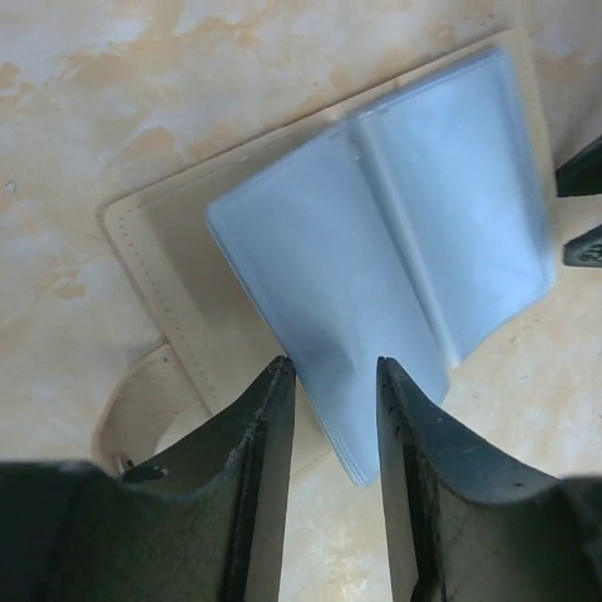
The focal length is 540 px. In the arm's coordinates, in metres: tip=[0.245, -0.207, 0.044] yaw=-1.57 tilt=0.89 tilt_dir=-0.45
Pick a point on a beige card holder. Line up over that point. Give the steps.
Beige card holder: pixel (187, 285)
Where the gripper would land: (306, 359)
Gap right in the image ≈ -0.032 m
Gap up in the image ≈ 0.023 m
Image right, in the arm's axes = (cos(yaw), sin(yaw)) = (cos(-1.57), sin(-1.57)) = (0.001, -1.000)
Image up, in the arm's axes = (-sin(yaw), cos(yaw)) = (1.000, 0.001)
Move = gap right × image right + gap up × image up = -0.032 × (0.001, -1.000) + 0.023 × (1.000, 0.001) = (0.023, 0.032) m
New position = tip + move = (0.245, -0.207) + (0.023, 0.032) = (0.268, -0.175) m
Length of the move = √(0.023² + 0.032²) = 0.039 m
Lined up before the move (within 0.02 m)? 0.039 ≥ 0.02, so no
